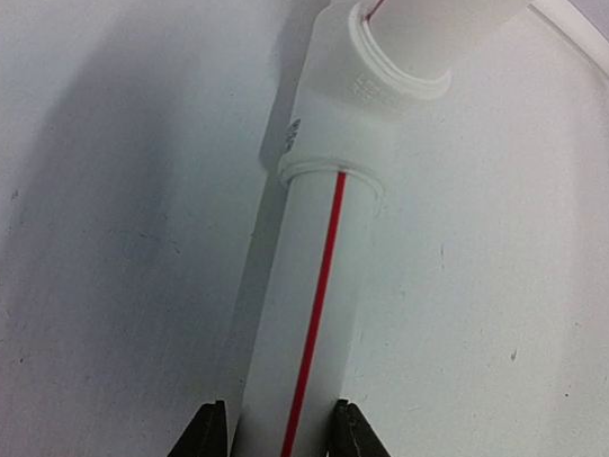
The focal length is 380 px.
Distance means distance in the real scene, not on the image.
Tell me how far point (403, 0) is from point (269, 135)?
0.228ft

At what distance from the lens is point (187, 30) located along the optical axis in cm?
12.7

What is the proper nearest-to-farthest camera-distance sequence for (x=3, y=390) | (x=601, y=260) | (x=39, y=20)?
(x=3, y=390), (x=39, y=20), (x=601, y=260)

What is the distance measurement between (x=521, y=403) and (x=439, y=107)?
143 millimetres

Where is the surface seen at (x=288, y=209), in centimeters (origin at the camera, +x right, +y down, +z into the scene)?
(-0.4, -0.5, 10.5)

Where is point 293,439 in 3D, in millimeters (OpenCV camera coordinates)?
(-2, 49, 81)

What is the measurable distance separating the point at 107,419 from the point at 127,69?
0.373 ft

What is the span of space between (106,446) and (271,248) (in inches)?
3.18

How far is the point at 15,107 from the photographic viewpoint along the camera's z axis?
0.322 feet

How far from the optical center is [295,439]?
0.265ft

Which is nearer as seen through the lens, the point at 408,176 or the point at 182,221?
the point at 182,221

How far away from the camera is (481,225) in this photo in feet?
0.52

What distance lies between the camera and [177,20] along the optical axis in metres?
0.13

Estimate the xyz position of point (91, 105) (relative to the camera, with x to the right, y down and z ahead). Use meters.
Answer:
(-0.070, -0.041, 0.108)

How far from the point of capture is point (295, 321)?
0.09m

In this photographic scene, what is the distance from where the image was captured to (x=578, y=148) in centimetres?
21.1

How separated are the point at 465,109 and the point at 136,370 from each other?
6.94 inches

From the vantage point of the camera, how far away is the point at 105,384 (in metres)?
0.09

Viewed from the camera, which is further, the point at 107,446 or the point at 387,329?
the point at 387,329

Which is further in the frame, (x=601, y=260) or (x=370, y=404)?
(x=601, y=260)

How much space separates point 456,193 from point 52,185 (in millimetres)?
153

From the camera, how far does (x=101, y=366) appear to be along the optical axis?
0.310ft

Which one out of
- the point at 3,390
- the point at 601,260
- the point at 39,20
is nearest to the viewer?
the point at 3,390
